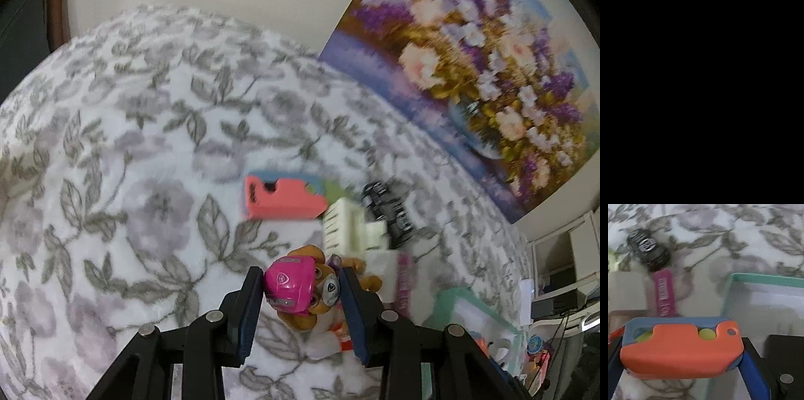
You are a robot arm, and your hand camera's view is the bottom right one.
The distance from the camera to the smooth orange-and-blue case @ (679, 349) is 100 millimetres.
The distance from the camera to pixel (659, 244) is 214 millimetres.
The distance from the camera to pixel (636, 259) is 237 millimetres.
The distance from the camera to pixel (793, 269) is 214 millimetres.
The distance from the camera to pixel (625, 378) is 177 millimetres.
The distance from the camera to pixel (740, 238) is 236 millimetres.
